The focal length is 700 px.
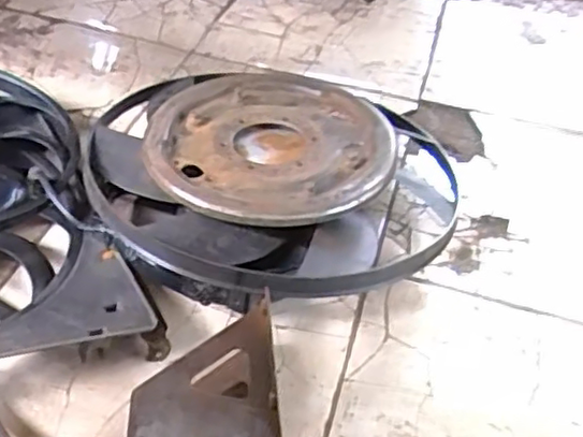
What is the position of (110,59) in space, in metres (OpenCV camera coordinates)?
(-0.303, -0.266, 1.152)

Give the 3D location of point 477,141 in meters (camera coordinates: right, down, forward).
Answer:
(0.264, -0.111, 1.042)

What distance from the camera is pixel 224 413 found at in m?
0.629

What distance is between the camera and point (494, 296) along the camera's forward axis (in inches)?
33.64

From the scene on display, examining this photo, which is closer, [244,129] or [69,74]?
[244,129]

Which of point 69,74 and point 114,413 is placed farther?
point 69,74

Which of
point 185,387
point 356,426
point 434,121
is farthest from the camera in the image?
point 434,121

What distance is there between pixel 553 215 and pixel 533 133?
174mm

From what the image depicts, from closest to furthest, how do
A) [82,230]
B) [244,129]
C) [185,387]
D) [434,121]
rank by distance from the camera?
[185,387]
[82,230]
[244,129]
[434,121]

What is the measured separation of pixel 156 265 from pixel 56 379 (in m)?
0.156

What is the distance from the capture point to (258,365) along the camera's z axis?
2.179 feet

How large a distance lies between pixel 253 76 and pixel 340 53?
30.8 cm

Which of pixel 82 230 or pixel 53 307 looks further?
pixel 82 230

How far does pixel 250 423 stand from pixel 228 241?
20.7 centimetres

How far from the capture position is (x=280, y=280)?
2.338 ft

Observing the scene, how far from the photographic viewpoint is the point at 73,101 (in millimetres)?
1048

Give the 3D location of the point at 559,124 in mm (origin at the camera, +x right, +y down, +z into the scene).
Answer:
(389, -138, 1072)

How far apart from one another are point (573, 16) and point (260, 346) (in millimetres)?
906

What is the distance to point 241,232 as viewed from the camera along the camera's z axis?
76.2cm

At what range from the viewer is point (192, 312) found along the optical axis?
792mm

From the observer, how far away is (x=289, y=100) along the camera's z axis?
913 millimetres

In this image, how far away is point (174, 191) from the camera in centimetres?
77.7

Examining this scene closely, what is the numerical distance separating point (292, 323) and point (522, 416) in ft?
0.820
